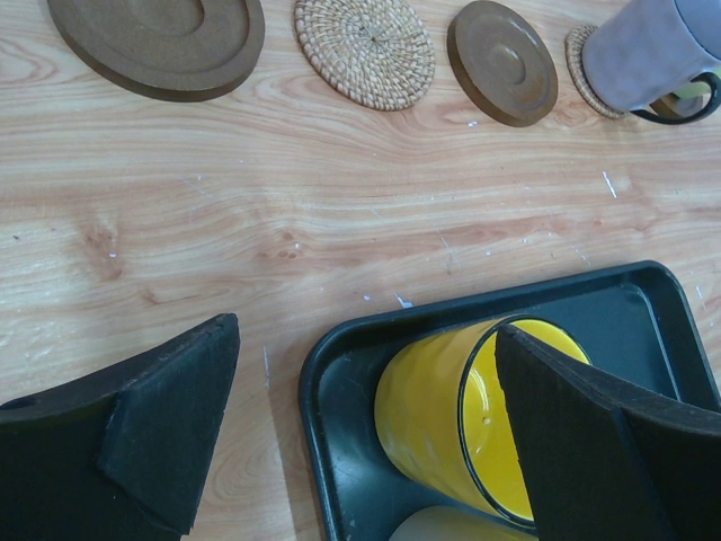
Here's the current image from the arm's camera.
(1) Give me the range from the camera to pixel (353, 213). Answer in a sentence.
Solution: Pixel (353, 213) sits 272 millimeters from the camera.
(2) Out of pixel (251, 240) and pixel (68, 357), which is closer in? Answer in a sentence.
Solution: Measured from the camera, the closer of pixel (251, 240) and pixel (68, 357) is pixel (68, 357).
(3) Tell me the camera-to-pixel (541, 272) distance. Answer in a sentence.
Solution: Relative to the camera, pixel (541, 272) sits at a depth of 332 millimeters.
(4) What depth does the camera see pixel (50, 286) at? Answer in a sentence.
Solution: From the viewpoint of this photo, pixel (50, 286) is 194 millimeters away.
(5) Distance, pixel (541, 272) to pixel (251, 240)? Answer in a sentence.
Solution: Measured in 3D, the distance from pixel (541, 272) to pixel (251, 240) is 216 millimeters.
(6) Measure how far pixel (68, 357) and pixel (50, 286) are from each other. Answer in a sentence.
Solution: As the crow flies, pixel (68, 357) to pixel (50, 286) is 33 millimeters.
